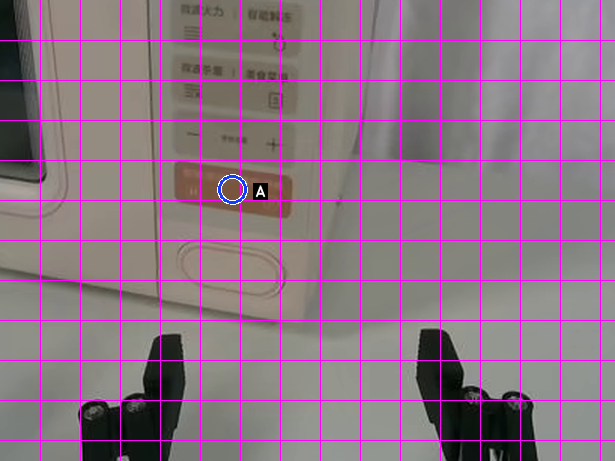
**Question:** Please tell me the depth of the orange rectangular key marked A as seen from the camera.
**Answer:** 28.7 centimeters.

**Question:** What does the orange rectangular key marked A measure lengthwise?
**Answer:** 5.8 centimeters.

